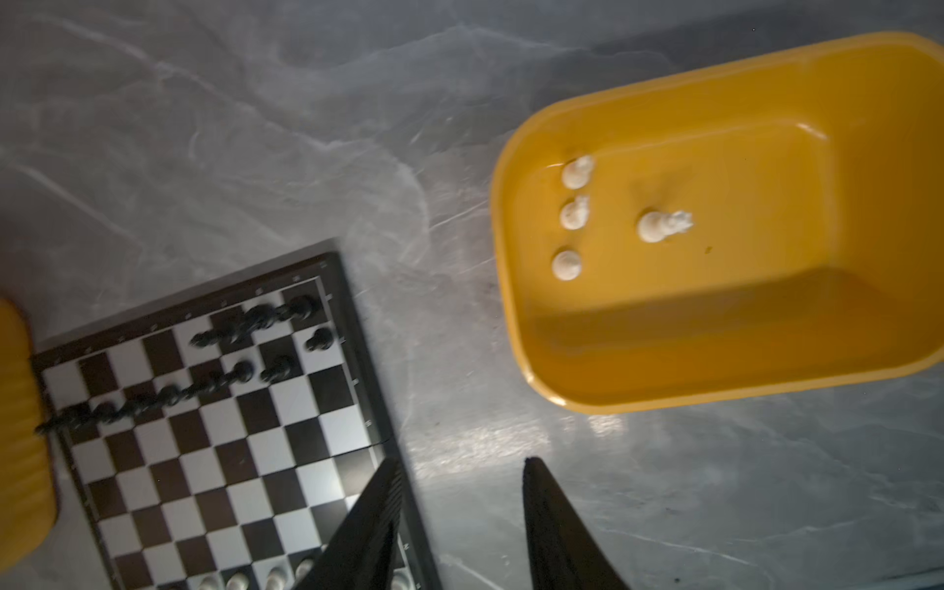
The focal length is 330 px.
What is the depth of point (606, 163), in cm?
23.8
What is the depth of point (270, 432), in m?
0.26
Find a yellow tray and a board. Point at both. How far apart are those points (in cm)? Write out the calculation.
Yellow tray: at (791, 144), depth ~ 22.5 cm
Board: at (221, 484), depth ~ 27.0 cm
Gap across the image ~ 48.5 cm
Depth gap = 27.0 - 22.5 = 4.5 cm
Straight-line distance = sqrt(gap across the image**2 + depth gap**2) = sqrt(48.5**2 + 4.5**2) = 48.7 cm
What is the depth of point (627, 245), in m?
0.24
